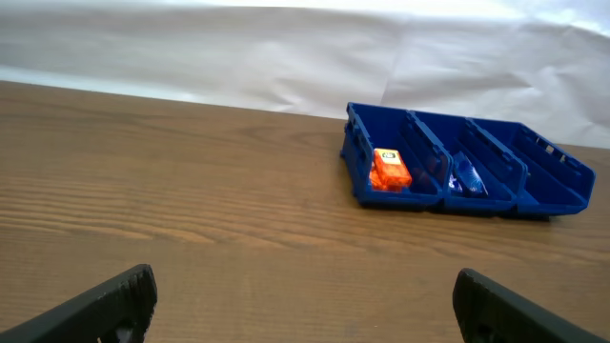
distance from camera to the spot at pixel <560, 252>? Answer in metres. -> approx. 0.394 metres
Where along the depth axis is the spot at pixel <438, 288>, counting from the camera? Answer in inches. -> approx. 12.4 inches
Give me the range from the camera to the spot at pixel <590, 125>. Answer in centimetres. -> approx. 66.6 centimetres
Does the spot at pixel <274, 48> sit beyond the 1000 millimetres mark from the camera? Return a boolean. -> false
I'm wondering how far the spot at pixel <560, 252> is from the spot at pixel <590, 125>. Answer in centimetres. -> approx. 45.2 centimetres
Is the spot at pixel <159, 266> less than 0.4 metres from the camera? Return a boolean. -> true
